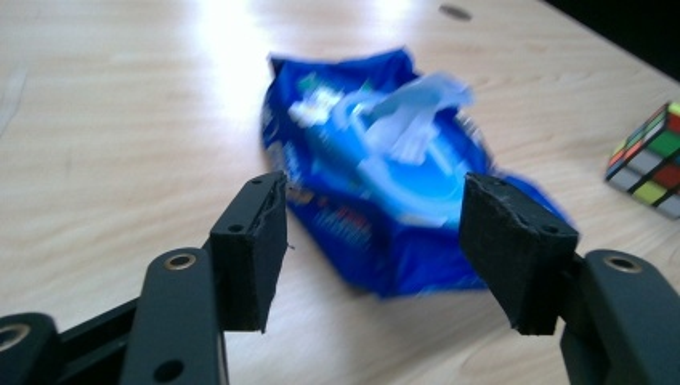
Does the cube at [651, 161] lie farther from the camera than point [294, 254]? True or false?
true

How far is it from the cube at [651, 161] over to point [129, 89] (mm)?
381 mm

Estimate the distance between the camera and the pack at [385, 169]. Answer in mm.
178 mm

